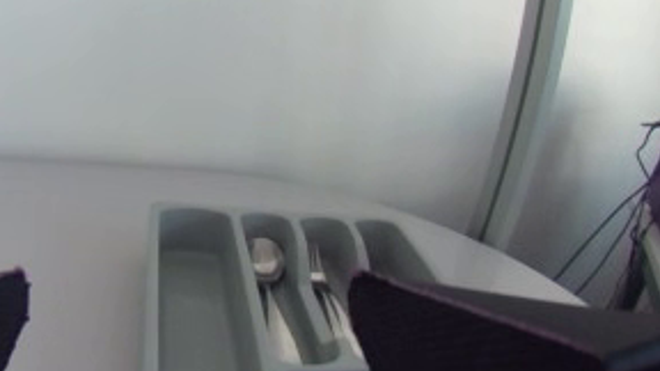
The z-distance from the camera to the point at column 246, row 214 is 545 millimeters.
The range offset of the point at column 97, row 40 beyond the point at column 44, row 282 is 237 millimeters.
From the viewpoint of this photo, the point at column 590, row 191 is 1204 millimeters away.
